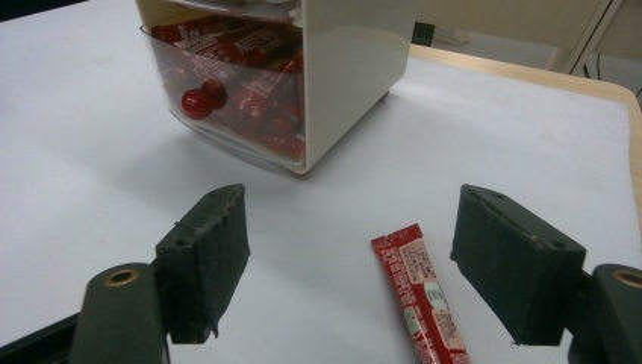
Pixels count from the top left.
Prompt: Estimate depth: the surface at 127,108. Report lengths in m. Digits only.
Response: 0.284

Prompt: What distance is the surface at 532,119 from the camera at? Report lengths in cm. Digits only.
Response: 27.7

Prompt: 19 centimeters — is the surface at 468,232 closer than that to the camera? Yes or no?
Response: yes

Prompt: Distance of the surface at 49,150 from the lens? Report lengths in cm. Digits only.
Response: 24.1

